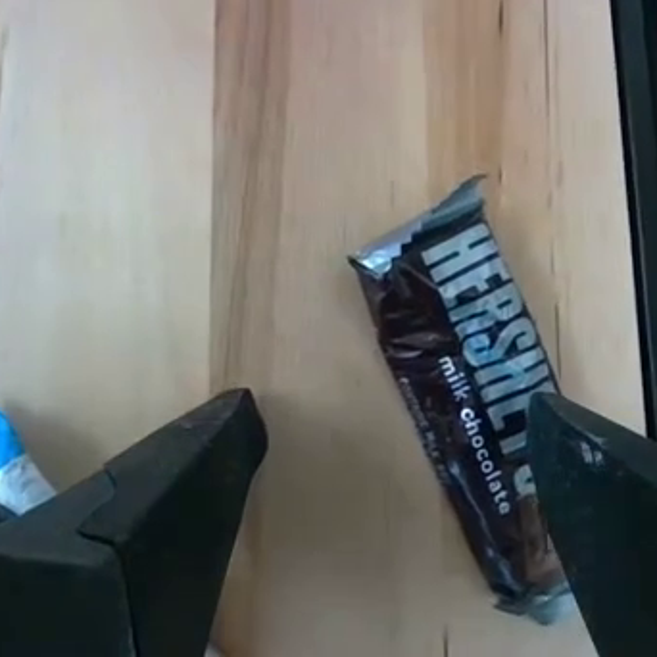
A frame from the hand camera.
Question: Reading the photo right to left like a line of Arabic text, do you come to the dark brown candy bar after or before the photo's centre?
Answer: before

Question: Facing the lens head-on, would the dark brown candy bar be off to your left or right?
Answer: left

